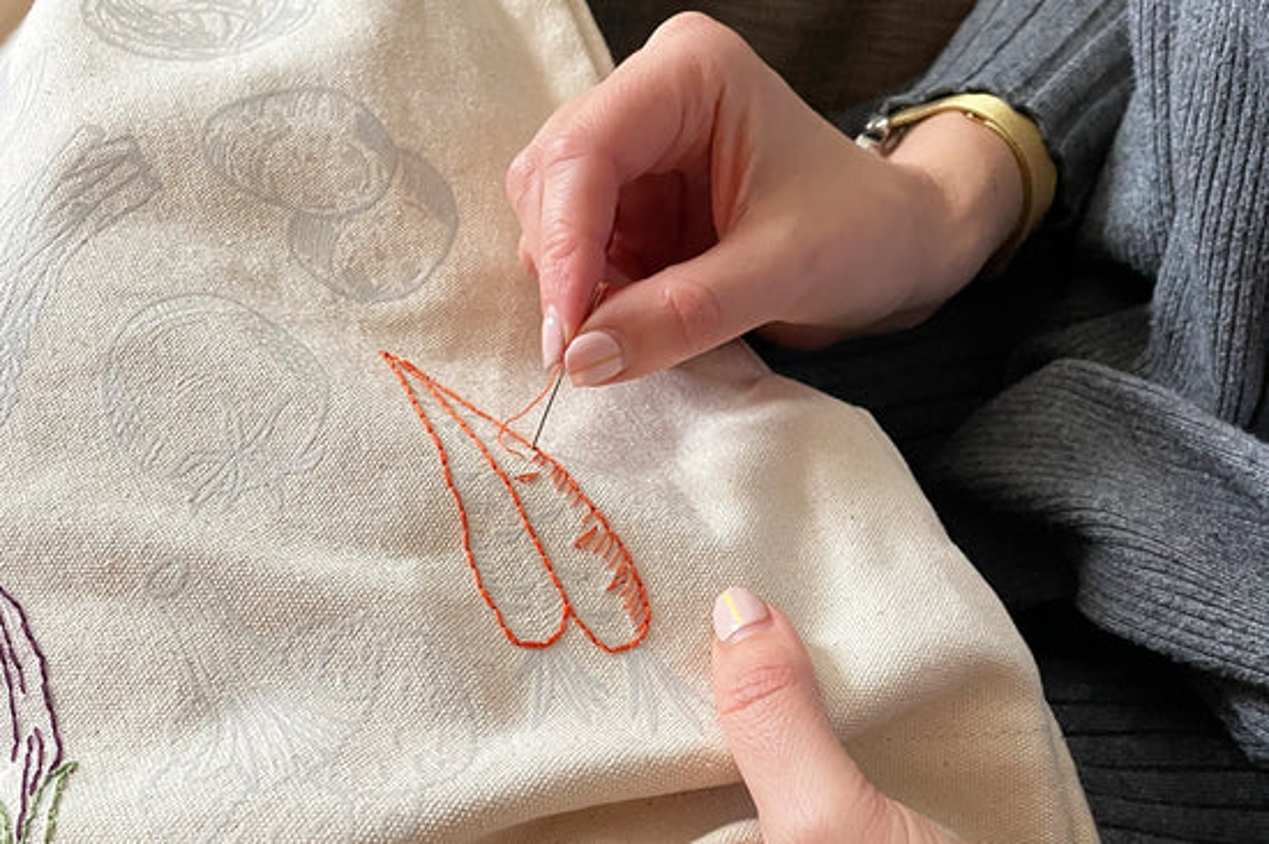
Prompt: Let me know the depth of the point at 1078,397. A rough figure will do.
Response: Somewhere near 0.44 meters.

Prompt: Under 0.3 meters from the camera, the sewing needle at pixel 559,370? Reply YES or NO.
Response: NO

